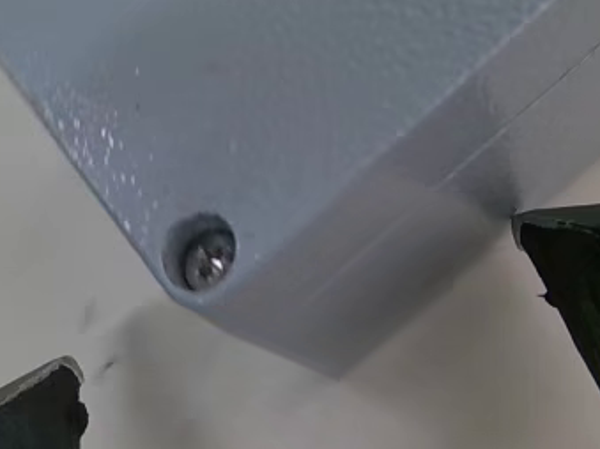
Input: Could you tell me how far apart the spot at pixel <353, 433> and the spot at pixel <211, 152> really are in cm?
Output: 6.0
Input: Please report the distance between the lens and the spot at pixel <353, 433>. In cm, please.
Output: 10.9
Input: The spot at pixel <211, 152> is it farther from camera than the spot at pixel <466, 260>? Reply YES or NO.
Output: NO
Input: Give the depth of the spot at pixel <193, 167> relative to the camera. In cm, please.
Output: 6.8
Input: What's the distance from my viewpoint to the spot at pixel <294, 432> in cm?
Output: 11.0
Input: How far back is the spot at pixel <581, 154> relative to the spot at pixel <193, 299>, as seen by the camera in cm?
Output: 3.9
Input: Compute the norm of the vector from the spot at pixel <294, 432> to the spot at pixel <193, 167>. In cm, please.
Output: 5.8
